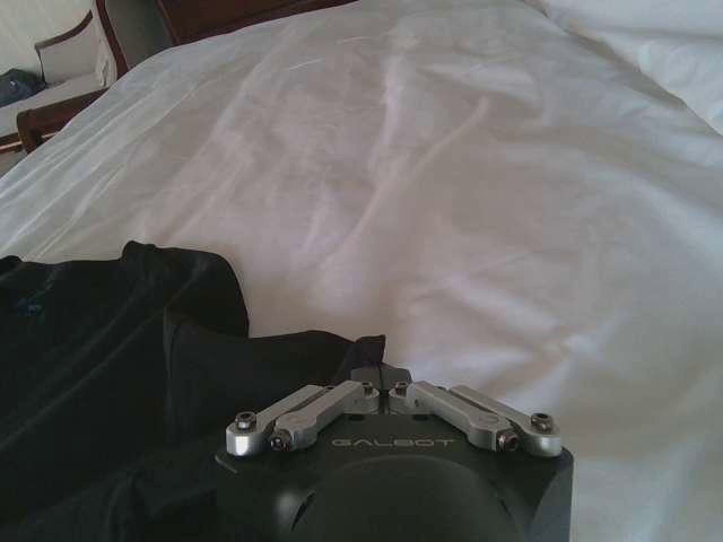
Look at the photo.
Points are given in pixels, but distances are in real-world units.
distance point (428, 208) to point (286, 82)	0.48m
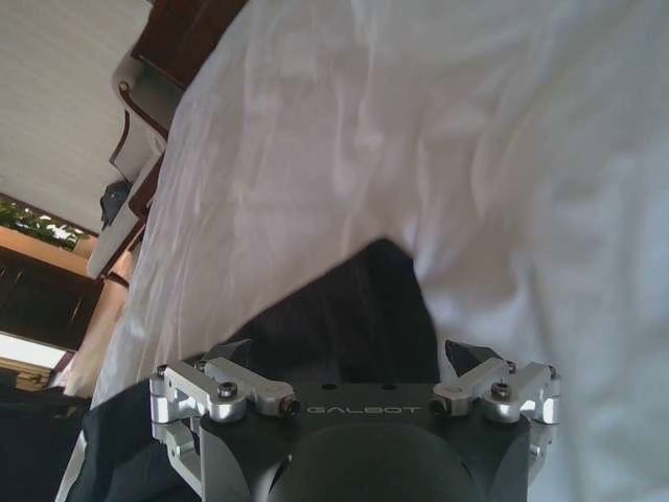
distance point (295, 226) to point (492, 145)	0.22m
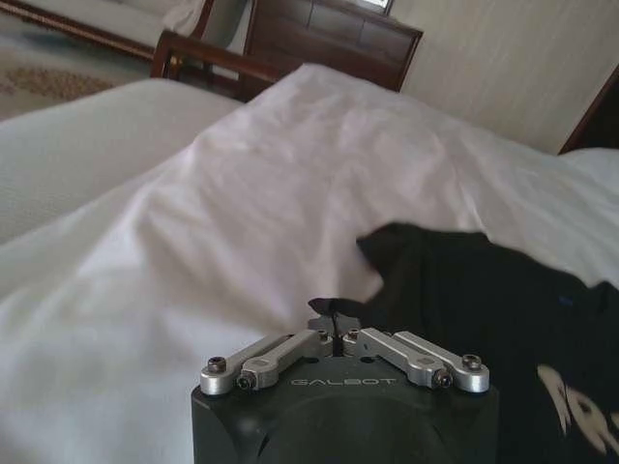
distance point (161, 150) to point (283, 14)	2.19m
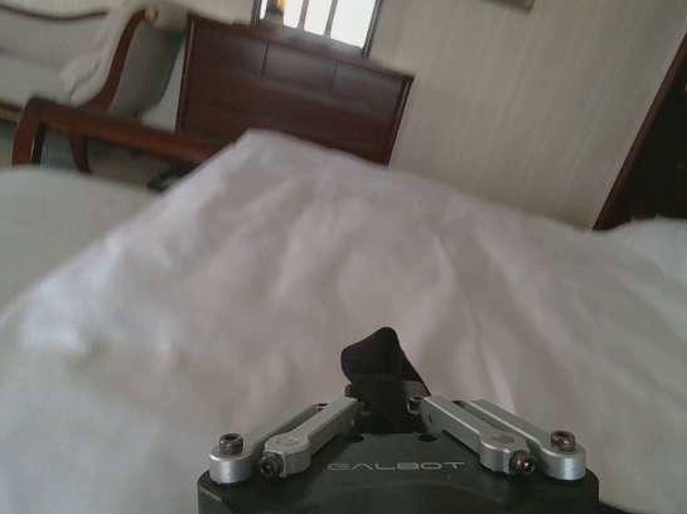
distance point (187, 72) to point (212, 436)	2.61m
